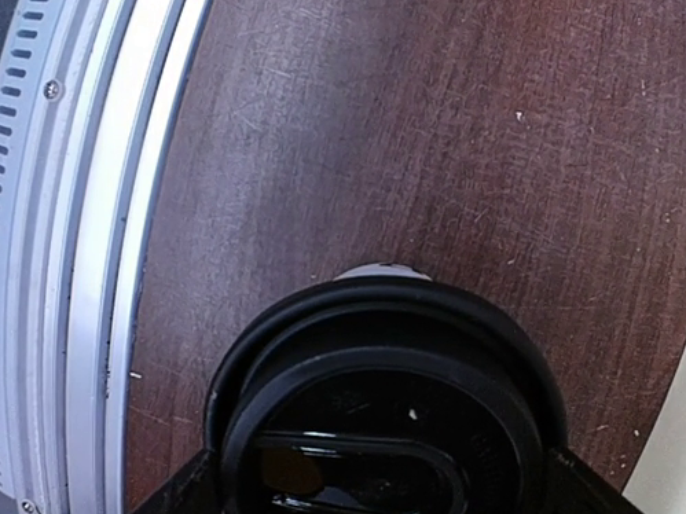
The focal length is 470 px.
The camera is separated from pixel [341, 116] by 19.8 cm.
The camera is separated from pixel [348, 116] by 19.8 cm.
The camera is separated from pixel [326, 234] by 20.7 cm.
